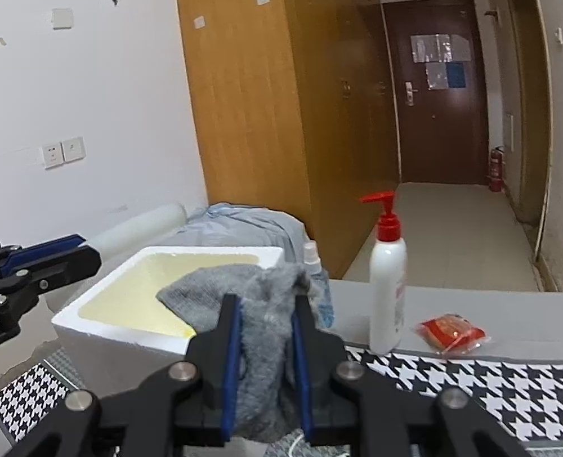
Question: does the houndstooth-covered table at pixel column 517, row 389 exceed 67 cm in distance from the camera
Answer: no

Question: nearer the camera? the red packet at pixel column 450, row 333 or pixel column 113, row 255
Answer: pixel column 113, row 255

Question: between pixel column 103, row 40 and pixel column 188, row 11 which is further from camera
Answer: pixel column 188, row 11

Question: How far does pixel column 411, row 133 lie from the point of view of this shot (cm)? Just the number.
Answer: 352.1

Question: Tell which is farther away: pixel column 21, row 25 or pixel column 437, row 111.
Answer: pixel column 437, row 111

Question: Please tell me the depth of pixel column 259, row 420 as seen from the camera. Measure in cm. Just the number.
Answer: 10.4

